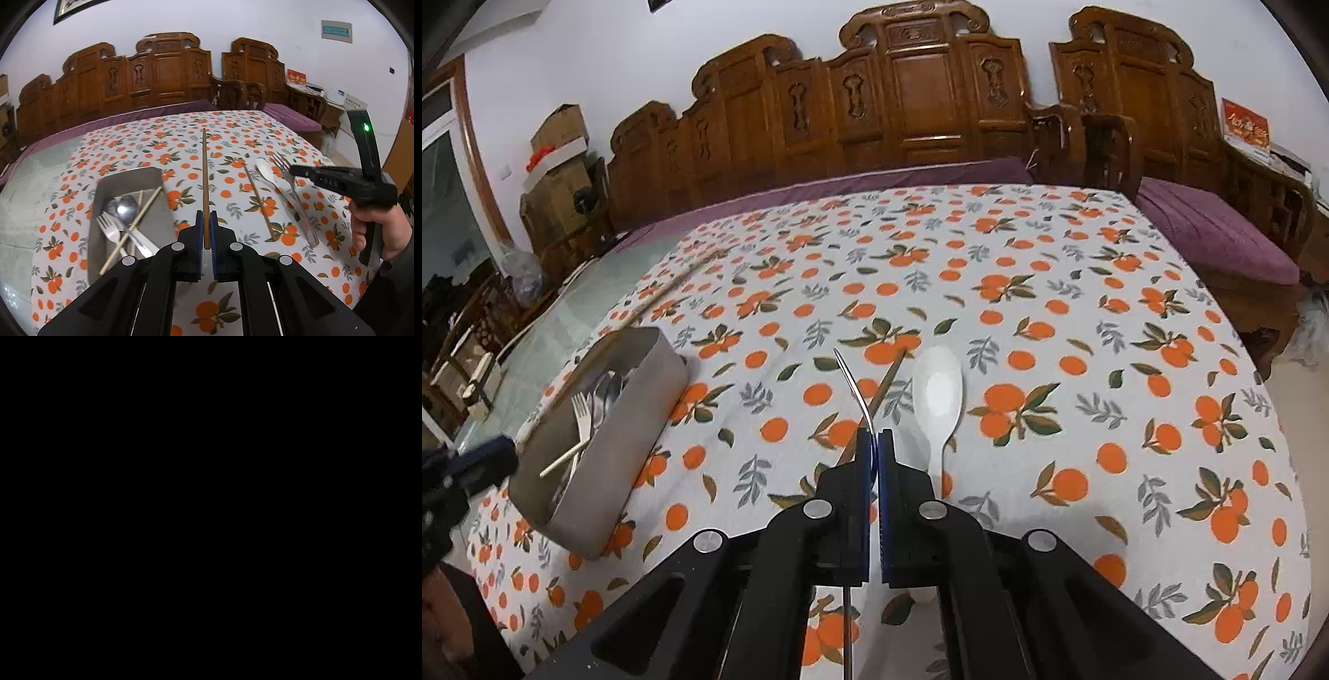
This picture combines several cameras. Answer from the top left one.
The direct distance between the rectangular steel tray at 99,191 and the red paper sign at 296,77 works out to 191.6cm.
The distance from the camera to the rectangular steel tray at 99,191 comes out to 23.0cm.
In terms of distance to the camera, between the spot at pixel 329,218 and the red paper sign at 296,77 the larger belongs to the red paper sign at 296,77.
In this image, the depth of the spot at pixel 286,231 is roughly 23.6cm.
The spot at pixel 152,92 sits 107.6cm from the camera.
